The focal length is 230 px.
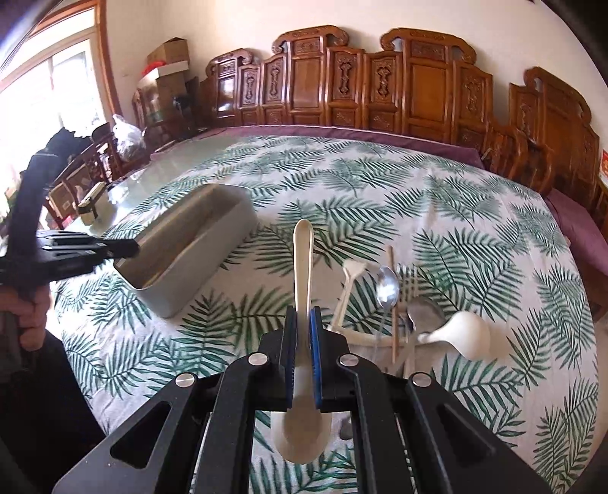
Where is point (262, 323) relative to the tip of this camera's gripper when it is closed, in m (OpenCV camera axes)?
(-0.041, 0.031, 0.097)

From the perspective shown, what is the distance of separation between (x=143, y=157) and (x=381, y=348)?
2034 millimetres

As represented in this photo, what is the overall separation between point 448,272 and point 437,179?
0.269 metres

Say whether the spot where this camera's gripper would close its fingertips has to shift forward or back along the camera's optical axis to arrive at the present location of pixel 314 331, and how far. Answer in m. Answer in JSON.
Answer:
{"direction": "back", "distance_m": 0.028}

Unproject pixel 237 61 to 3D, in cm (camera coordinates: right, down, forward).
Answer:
(-47.8, -143.6, 122.5)

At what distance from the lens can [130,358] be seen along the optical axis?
195mm

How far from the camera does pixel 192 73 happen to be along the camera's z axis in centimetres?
145.2

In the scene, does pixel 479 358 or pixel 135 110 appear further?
pixel 135 110

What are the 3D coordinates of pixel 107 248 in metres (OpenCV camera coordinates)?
(-0.192, -0.008, 0.171)

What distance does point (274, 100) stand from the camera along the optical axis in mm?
1280

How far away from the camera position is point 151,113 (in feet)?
4.554

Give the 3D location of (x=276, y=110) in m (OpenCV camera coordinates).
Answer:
(-0.169, -0.960, 1.313)

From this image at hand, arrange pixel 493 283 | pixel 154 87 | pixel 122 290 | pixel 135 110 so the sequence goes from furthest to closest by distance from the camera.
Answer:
pixel 135 110 > pixel 154 87 > pixel 122 290 > pixel 493 283

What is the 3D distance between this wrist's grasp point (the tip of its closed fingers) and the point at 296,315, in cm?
1.6

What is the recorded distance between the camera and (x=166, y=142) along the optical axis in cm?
146.9

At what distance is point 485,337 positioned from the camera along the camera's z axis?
0.162 metres

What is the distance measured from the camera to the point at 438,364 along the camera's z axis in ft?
0.562

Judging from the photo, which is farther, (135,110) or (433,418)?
(135,110)

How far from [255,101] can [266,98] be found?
0.108 meters

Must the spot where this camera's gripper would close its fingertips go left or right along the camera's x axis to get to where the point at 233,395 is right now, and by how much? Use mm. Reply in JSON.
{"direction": "left", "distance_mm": 22}

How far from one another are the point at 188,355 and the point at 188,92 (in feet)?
7.339

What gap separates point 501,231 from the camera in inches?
11.28

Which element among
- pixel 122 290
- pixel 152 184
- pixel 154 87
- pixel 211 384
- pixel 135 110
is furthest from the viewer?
pixel 135 110

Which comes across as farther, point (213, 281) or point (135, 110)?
point (135, 110)

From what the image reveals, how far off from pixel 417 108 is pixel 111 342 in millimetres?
1388

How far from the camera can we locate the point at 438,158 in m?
0.499

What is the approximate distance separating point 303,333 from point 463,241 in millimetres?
289
